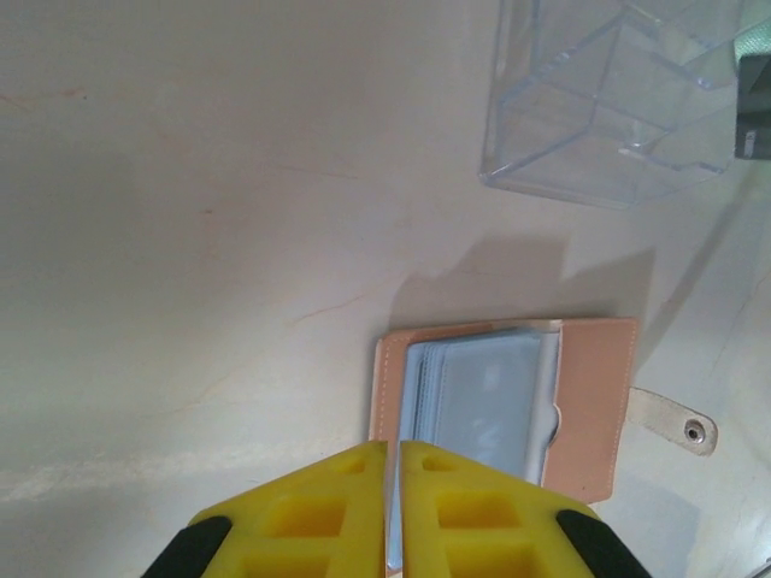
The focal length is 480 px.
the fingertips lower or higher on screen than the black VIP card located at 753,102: lower
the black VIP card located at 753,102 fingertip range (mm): 336
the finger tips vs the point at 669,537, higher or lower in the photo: higher
